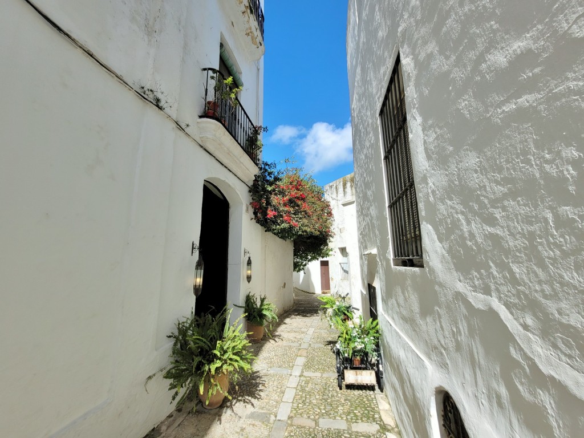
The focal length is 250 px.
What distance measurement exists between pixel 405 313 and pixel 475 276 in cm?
142

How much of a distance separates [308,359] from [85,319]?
3842mm

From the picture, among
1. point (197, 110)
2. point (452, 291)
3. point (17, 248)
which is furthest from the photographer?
point (197, 110)

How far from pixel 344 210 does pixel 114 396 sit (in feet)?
27.5

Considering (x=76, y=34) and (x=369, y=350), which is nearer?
(x=76, y=34)

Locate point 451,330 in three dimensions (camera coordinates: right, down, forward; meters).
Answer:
(0.95, 0.67, 1.49)

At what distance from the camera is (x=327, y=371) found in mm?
4301

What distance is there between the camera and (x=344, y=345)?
12.8ft

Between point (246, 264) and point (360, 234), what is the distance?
2.76 m

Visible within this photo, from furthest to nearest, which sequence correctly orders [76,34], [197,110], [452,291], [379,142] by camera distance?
[197,110]
[379,142]
[76,34]
[452,291]

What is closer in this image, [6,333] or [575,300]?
[575,300]

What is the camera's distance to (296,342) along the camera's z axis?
5859 millimetres

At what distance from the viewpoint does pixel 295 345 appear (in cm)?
566

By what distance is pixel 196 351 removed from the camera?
3094 millimetres

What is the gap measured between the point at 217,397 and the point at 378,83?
462 centimetres

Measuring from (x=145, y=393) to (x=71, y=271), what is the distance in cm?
165

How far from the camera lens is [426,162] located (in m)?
1.79

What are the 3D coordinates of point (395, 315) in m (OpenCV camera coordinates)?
(1.20, 1.12, 2.89)

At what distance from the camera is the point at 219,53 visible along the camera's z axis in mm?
5227

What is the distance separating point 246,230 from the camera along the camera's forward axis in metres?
5.98

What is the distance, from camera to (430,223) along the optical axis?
1762 mm

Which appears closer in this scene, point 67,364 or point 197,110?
point 67,364

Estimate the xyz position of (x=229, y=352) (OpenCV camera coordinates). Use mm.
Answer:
(-792, 1696, 3164)
